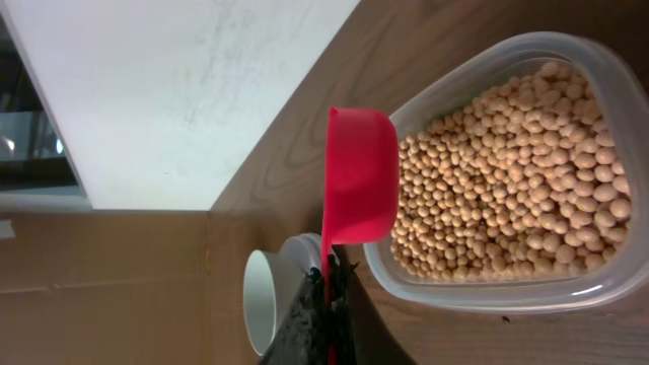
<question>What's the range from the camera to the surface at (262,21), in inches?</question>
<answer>Approx. 15.9 inches</answer>
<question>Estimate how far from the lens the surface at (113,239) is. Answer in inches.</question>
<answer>Approx. 40.1 inches</answer>
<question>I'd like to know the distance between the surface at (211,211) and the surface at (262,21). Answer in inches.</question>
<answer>Approx. 33.4 inches</answer>
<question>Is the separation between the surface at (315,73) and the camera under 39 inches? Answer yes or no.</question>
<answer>Yes</answer>
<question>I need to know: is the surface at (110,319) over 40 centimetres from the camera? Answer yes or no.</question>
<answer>Yes</answer>
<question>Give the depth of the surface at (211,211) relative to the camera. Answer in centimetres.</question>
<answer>Approx. 113.5 centimetres</answer>
